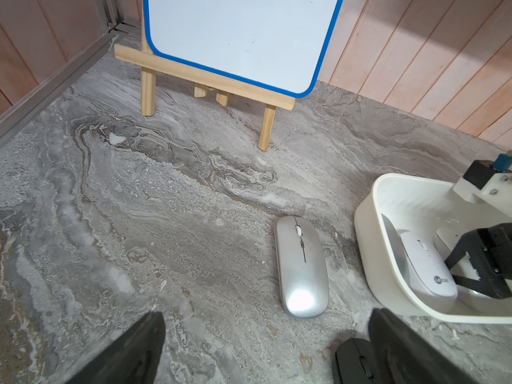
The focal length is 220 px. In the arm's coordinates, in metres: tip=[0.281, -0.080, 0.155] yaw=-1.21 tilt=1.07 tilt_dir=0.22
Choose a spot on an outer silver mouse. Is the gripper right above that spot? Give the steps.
Outer silver mouse: at (303, 277)
Spot straight below the gripper: (232, 333)
Error right in the image ~ 0.068 m
Error up in the image ~ 0.046 m
Image right, in the arm's axes = (cos(yaw), sin(yaw)) = (cos(-1.21), sin(-1.21)) = (0.353, -0.936)
Image up, in the arm's axes = (-sin(yaw), cos(yaw)) = (0.936, 0.353)
Move = error right * image right + error up * image up = 0.068 * (0.353, -0.936) + 0.046 * (0.936, 0.353) = (0.067, -0.047) m
Target = tip + move = (0.281, -0.080) + (0.067, -0.047) = (0.348, -0.127) m
Distance to move = sqrt(0.067**2 + (-0.047)**2) = 0.082 m
Lined up (within 0.02 m)? 0.082 >= 0.02, so no
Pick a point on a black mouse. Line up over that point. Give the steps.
Black mouse: at (355, 368)
Spot straight below the gripper: (232, 333)
Error right in the image ~ 0.114 m
Error up in the image ~ -0.027 m
Image right, in the arm's axes = (cos(yaw), sin(yaw)) = (cos(-1.21), sin(-1.21)) = (0.353, -0.936)
Image up, in the arm's axes = (-sin(yaw), cos(yaw)) = (0.936, 0.353)
Move = error right * image right + error up * image up = 0.114 * (0.353, -0.936) + (-0.027) * (0.936, 0.353) = (0.015, -0.116) m
Target = tip + move = (0.281, -0.080) + (0.015, -0.116) = (0.296, -0.196) m
Distance to move = sqrt(0.015**2 + (-0.116)**2) = 0.117 m
Lined up already (within 0.02 m)? 0.117 >= 0.02, so no
